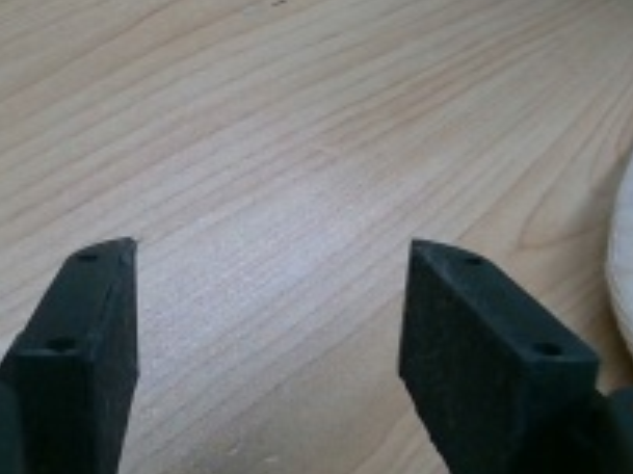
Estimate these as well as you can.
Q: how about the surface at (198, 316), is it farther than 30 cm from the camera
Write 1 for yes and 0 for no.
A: 0
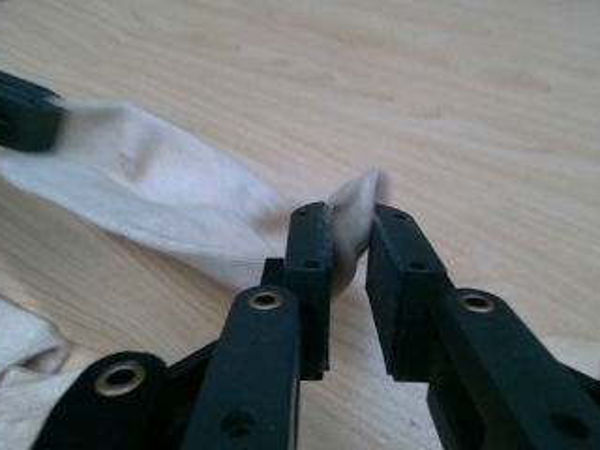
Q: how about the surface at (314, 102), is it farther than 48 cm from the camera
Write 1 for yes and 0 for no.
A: 0
